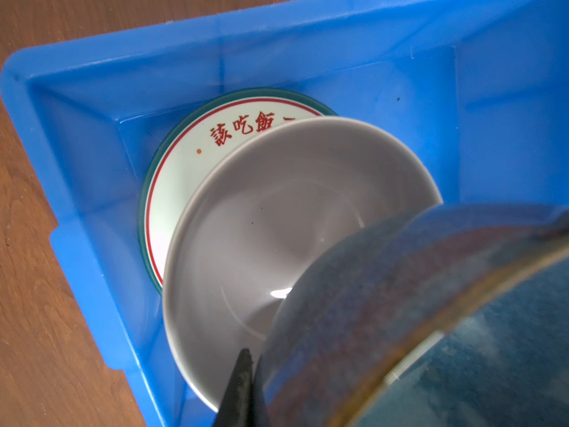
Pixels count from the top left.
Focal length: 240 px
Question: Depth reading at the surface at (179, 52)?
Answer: I'd say 12.3 cm.

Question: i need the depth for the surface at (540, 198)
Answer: Estimated at 22.8 cm.

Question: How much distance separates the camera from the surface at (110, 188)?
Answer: Maybe 15.9 cm.

